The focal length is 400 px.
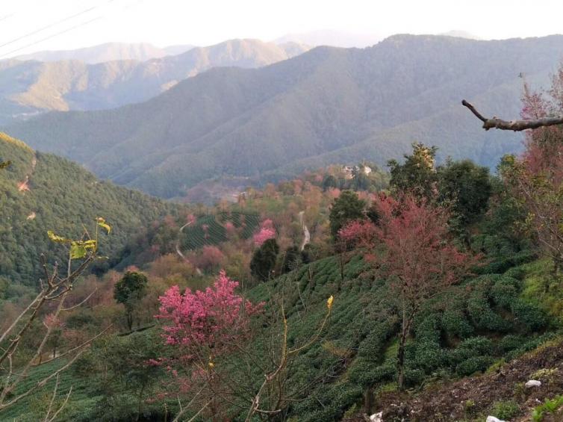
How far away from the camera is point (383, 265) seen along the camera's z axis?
1666 centimetres

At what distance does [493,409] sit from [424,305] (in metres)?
9.08

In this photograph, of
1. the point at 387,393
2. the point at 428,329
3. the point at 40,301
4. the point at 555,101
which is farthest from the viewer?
the point at 555,101

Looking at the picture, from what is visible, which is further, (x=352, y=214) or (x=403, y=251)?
(x=352, y=214)

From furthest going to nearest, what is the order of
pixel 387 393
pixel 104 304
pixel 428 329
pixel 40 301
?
pixel 104 304 > pixel 428 329 > pixel 387 393 > pixel 40 301

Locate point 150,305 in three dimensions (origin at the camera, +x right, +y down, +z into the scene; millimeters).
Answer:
(-13954, 10098, 42594)

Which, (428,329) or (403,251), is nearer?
(403,251)

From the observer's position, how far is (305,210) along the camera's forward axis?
74.8m

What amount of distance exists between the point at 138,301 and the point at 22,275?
54476mm

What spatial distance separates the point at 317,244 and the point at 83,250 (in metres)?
38.9

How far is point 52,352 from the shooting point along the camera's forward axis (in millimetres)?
35625

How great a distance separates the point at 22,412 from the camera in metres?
21.7

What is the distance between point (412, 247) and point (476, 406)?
4.82m

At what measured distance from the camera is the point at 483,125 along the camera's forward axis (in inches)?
85.7

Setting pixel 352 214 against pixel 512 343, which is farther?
pixel 352 214

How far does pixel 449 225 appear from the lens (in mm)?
19484

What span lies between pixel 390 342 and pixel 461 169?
1185cm

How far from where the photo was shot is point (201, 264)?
6234cm

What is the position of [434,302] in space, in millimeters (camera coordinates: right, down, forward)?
(6215, 3738, 16281)

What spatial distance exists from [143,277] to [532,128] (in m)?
39.1

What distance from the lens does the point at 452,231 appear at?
839 inches

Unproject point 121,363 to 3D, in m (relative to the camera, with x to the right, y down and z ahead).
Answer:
(-6.37, 6.06, 15.91)

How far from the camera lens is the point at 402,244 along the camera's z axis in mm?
12234
